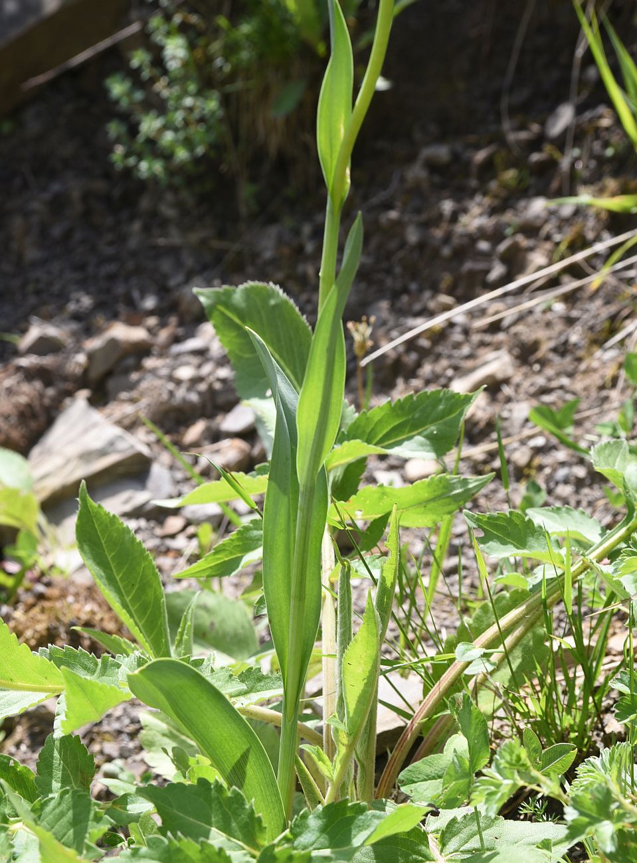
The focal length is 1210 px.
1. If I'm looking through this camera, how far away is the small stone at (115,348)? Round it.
~100 cm
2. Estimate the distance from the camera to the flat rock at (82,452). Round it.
~91 cm
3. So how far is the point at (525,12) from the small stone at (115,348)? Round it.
~44 cm
